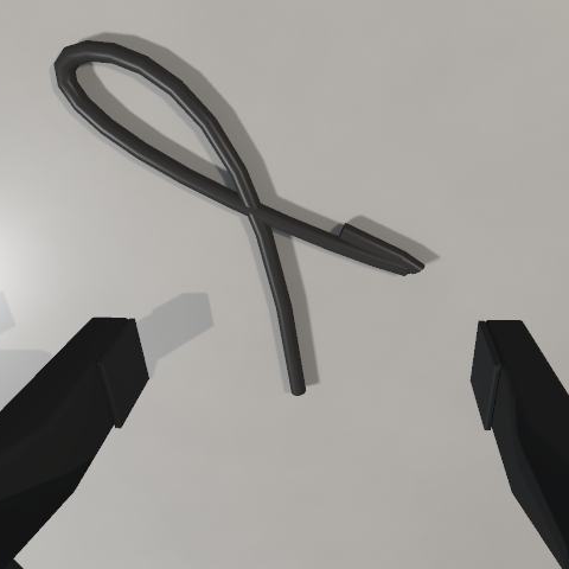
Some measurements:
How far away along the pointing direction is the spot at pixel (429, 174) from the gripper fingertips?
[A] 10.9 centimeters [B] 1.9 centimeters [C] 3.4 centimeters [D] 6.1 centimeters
A
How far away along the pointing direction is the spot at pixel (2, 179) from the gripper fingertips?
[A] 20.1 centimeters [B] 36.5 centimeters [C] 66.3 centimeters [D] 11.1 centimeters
D
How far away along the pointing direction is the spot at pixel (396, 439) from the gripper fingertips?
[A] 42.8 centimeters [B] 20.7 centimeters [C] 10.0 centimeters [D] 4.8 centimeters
C
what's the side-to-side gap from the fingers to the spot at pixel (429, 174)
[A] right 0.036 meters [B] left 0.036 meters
A
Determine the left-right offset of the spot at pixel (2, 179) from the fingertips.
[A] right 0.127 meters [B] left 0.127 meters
B
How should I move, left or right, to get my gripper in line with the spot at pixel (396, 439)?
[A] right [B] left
A
